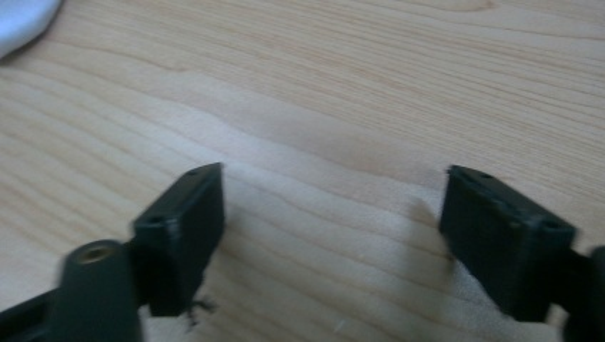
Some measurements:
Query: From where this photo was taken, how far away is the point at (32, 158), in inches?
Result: 4.6
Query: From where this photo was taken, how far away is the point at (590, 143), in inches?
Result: 4.7
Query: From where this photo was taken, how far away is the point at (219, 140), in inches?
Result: 4.7
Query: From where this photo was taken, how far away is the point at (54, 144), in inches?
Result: 4.7
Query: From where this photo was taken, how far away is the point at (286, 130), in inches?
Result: 4.8
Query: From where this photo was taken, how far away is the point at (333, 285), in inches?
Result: 3.8
